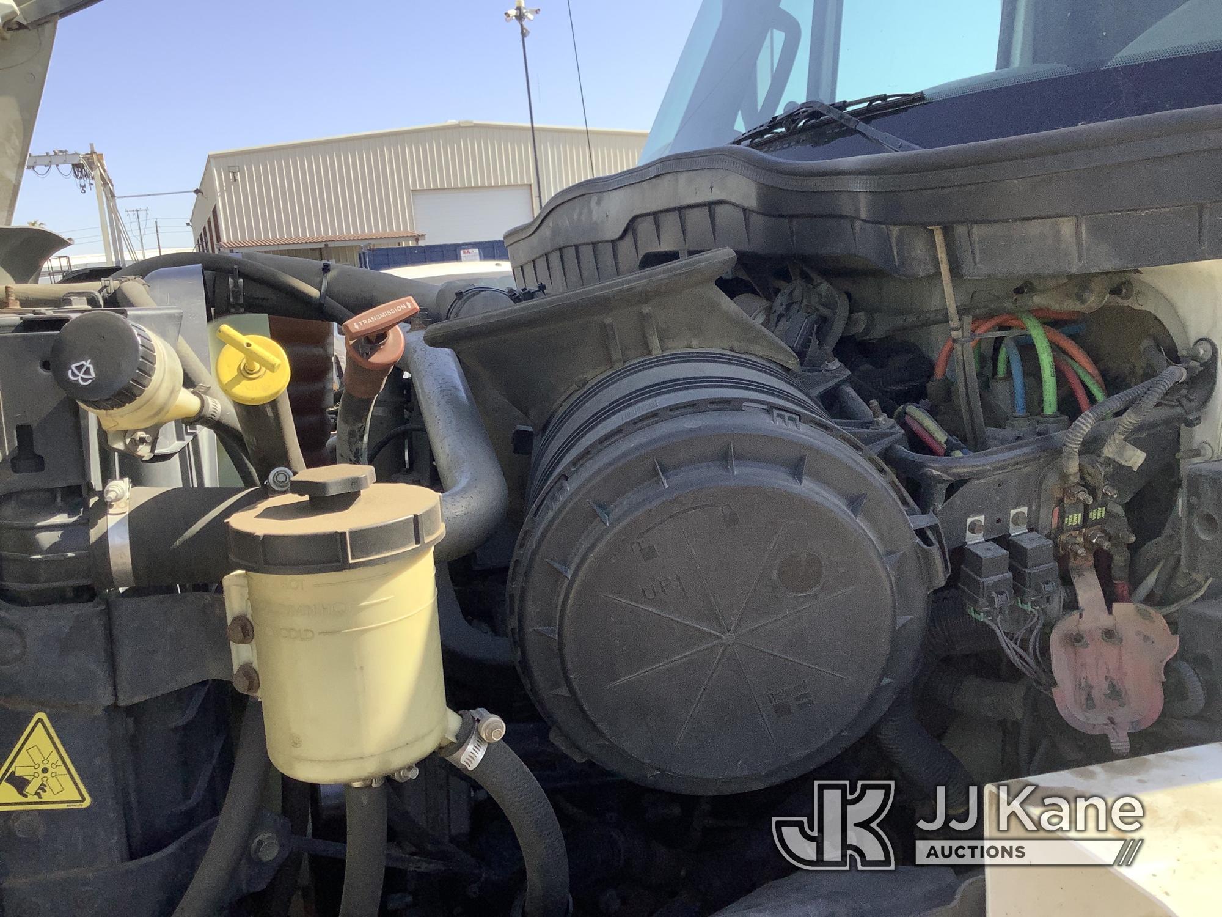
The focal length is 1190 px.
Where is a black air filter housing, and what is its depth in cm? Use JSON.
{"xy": [715, 574], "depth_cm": 99.1}
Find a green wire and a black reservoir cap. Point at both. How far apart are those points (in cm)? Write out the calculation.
Green wire: at (1043, 360), depth ≈ 116.3 cm
Black reservoir cap: at (335, 523), depth ≈ 81.5 cm
Offset across the image ≈ 62.9 cm
Depth offset = 116.3 − 81.5 = 34.8 cm
Distance = √(offset across the image² + depth offset²) = √(62.9² + 34.8²) = 71.9 cm
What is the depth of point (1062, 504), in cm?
110.0
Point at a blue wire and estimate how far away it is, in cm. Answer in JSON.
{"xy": [1017, 374], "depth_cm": 119.0}
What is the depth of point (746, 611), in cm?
100.2
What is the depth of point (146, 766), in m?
0.953
